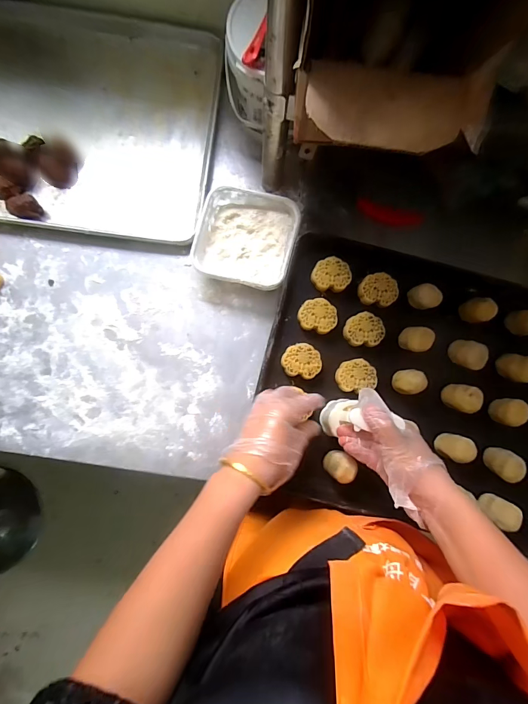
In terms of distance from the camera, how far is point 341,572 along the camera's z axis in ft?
1.006

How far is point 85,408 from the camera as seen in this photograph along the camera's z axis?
617 millimetres

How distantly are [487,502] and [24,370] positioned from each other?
764 millimetres

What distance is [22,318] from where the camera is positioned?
62.3cm

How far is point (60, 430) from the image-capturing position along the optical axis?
0.609 m

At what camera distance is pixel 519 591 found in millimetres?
319

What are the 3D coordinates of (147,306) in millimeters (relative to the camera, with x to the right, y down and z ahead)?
(-203, -79, 638)

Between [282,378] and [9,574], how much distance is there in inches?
57.25

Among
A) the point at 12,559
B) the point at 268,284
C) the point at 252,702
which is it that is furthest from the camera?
the point at 12,559

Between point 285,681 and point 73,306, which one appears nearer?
point 285,681

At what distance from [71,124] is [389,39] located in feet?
1.777

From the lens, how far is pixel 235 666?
0.217 metres

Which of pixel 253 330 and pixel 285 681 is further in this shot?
pixel 253 330

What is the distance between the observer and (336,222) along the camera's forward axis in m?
0.652

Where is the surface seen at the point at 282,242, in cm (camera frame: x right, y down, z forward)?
(3.2, -18.4, 61.8)

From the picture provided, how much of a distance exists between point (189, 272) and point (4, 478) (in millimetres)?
1134

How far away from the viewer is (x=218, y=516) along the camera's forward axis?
37.2 cm

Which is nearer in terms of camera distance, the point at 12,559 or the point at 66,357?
the point at 66,357

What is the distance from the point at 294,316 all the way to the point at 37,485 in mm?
1382

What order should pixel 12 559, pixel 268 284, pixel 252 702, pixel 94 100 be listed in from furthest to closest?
pixel 12 559 > pixel 94 100 > pixel 268 284 > pixel 252 702

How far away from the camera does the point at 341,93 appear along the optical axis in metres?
0.343

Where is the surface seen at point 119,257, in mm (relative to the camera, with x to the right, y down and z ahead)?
(-255, -167, 644)

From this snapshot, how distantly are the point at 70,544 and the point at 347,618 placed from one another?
4.976 feet
